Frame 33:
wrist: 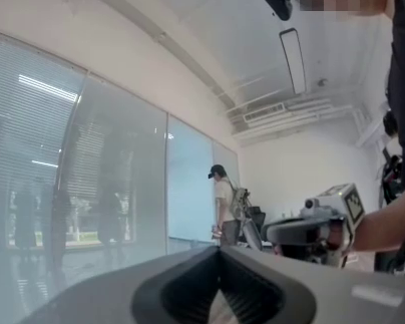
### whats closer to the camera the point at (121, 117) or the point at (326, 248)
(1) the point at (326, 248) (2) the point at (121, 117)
(1)

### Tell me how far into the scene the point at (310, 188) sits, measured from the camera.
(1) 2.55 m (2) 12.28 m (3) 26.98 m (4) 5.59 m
(1)

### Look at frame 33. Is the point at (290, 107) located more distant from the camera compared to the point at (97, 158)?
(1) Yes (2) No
(1)

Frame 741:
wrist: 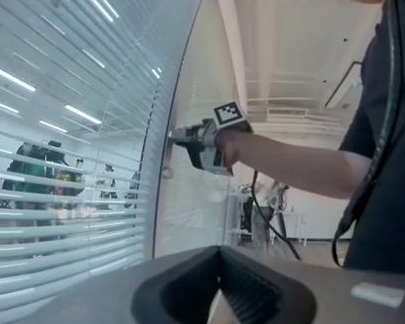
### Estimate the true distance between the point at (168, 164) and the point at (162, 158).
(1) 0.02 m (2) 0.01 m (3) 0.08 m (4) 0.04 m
(1)

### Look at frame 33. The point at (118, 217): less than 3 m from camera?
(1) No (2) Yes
(2)

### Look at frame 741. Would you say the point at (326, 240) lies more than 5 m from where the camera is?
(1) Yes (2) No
(2)

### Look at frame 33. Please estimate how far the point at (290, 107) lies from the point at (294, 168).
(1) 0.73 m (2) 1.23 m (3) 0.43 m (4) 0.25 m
(2)

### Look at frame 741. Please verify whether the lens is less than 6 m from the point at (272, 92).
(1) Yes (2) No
(1)

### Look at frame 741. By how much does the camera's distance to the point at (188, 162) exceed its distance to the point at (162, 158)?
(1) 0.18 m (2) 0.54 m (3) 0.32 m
(1)

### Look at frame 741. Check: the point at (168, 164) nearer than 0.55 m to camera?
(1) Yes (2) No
(1)

